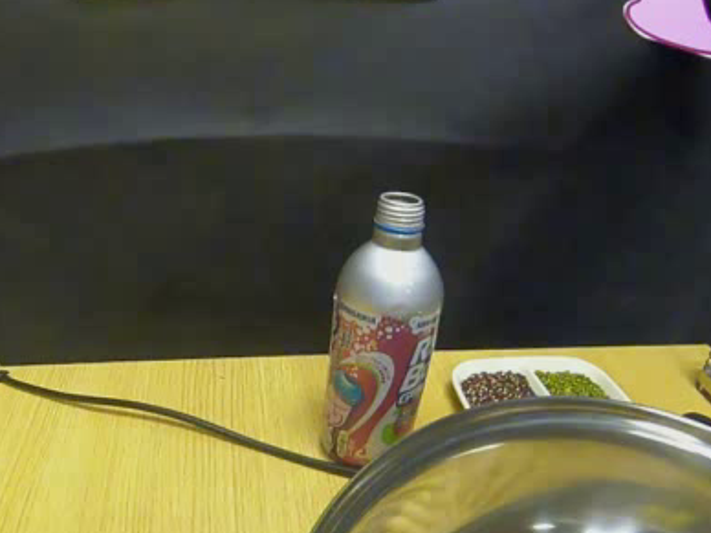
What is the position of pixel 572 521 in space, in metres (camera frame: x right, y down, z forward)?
(0.107, 0.124, 0.235)

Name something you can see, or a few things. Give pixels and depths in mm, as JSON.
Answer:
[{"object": "metal bottle", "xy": [383, 330], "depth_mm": 316}, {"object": "steel pot", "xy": [611, 495], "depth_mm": 236}]

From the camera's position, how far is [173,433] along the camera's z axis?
0.364 m

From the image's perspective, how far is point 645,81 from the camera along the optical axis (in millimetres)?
585

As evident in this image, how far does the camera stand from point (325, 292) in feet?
1.994

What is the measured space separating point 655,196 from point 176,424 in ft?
1.937

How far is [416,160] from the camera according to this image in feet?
1.921

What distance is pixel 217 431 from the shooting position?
0.364m

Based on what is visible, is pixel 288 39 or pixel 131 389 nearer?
pixel 131 389

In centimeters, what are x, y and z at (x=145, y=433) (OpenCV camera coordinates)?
(-14.0, 12.6, 36.0)

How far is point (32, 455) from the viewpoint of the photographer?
321 mm

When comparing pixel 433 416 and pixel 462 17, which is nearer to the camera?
pixel 433 416

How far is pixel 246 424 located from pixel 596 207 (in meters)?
0.477

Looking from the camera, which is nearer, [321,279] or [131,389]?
[131,389]

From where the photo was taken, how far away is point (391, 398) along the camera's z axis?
0.335 m

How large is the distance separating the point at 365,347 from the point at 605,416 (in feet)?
0.455

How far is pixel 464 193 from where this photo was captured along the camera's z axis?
61.2 cm

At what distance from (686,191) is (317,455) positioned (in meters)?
0.567
